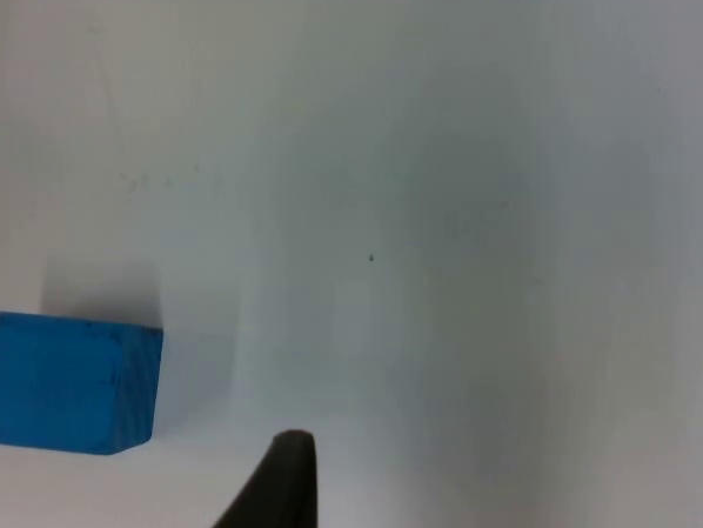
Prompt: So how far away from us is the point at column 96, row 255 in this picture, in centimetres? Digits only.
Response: 32.1

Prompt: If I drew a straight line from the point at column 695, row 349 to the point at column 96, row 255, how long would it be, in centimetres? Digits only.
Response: 26.2

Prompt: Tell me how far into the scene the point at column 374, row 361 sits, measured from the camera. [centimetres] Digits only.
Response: 30.9

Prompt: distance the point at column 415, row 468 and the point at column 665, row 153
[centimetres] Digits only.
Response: 17.6

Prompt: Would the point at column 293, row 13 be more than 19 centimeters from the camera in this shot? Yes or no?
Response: yes

